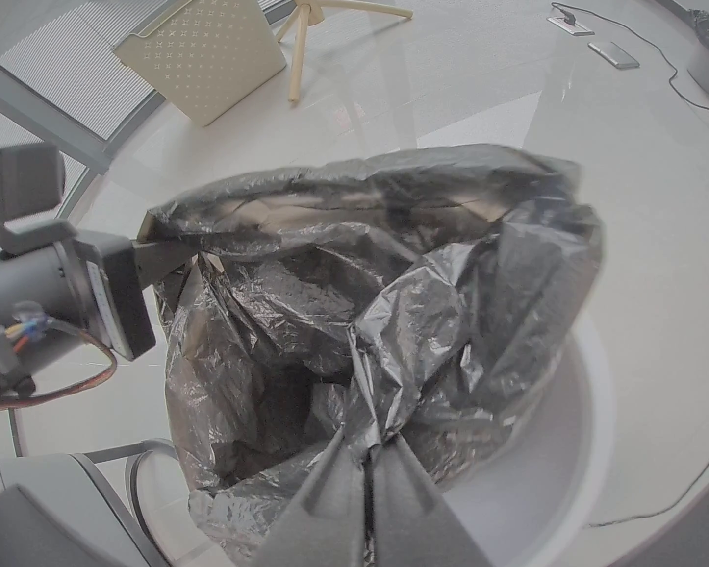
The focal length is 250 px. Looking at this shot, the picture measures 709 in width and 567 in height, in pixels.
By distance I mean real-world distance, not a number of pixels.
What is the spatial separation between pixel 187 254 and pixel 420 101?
49.7cm

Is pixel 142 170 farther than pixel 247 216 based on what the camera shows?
Yes

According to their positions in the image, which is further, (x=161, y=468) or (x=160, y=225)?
(x=161, y=468)

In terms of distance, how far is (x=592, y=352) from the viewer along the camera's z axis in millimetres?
258

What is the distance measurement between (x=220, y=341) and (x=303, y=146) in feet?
1.461

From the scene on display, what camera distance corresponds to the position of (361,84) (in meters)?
0.485

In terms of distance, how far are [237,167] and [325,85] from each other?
11.29 inches

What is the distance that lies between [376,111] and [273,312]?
1.538 feet

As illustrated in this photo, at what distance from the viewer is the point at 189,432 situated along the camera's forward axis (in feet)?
0.478

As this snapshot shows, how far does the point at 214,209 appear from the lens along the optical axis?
0.134m

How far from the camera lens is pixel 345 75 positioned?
0.509 m

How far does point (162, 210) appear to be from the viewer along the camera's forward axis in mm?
137

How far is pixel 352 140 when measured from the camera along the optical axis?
1.465 feet

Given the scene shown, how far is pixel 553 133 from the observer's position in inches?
13.37

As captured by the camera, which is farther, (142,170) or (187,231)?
(142,170)

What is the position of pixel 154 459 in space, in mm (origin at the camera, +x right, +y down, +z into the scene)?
(-471, 404, 420)

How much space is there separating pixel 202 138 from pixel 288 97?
29.9 cm

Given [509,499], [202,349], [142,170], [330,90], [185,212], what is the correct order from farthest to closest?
[142,170]
[330,90]
[509,499]
[202,349]
[185,212]

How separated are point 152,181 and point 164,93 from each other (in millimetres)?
283

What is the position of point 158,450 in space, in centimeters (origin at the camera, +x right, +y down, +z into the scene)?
(-44.6, 37.0, 41.8)

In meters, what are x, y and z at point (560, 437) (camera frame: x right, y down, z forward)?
(0.275, 0.207, 0.244)

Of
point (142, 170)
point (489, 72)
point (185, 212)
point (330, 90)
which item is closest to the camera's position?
point (185, 212)

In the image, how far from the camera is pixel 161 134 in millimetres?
725
